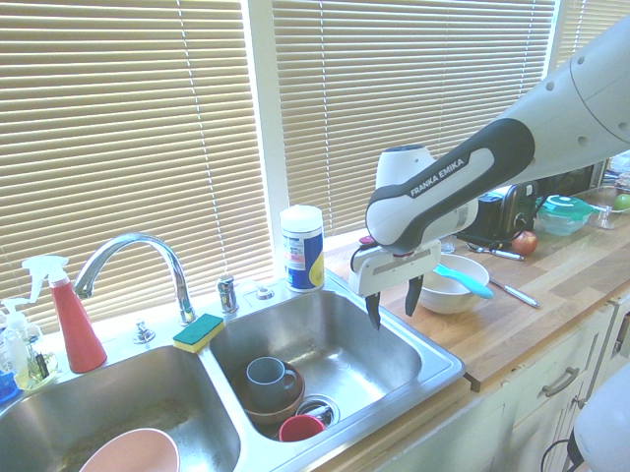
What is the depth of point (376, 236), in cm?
55.7
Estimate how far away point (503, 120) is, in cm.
41.3
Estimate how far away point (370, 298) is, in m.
0.731
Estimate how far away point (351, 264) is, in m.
0.678
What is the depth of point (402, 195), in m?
0.512
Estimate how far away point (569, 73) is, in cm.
37.7
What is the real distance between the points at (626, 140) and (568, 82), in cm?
7.8
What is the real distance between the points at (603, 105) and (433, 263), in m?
0.444
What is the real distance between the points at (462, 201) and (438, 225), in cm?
9.7
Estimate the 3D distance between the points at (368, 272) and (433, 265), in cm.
16.2
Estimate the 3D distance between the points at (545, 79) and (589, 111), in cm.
6.4
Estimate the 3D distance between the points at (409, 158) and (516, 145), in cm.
22.5
